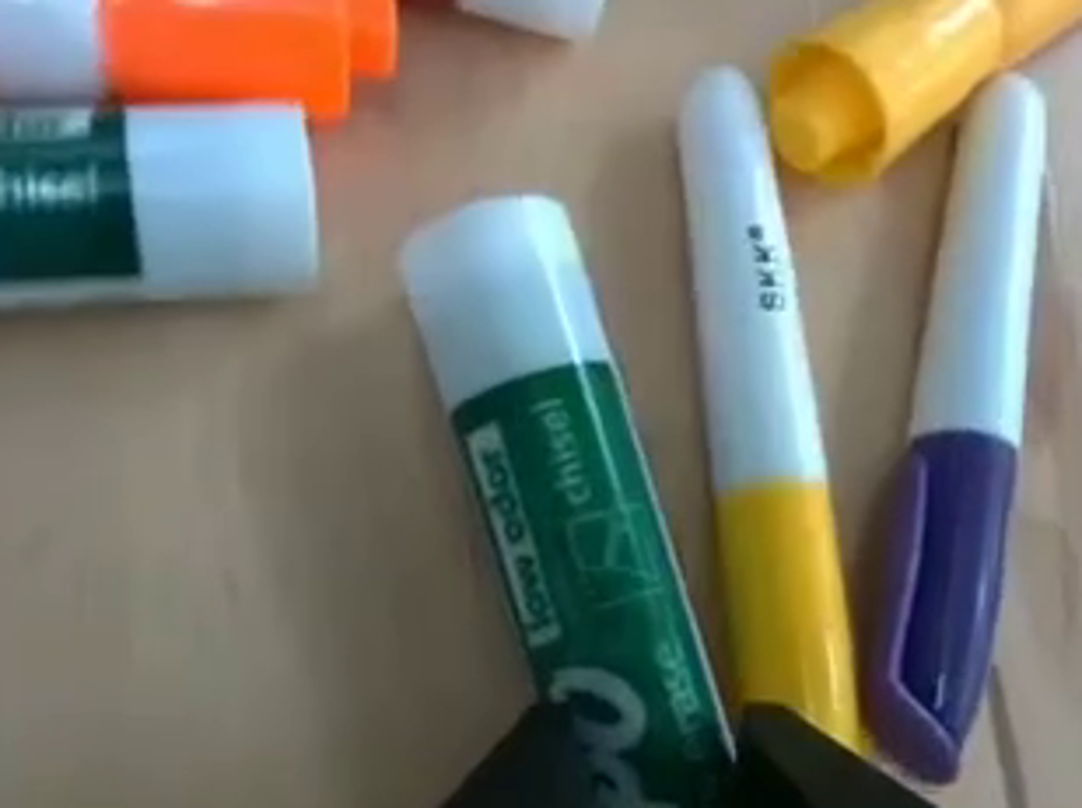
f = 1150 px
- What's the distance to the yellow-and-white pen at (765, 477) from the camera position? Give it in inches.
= 4
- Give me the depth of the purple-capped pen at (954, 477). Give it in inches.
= 4
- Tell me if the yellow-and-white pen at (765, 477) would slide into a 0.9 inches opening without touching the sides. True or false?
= true
